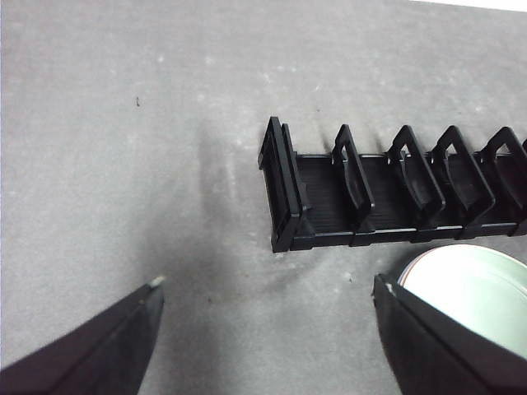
Prompt: how much distance between gripper fingers and the rack at column 387, row 198
[mm] Answer in JSON.
Response: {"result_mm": 342}

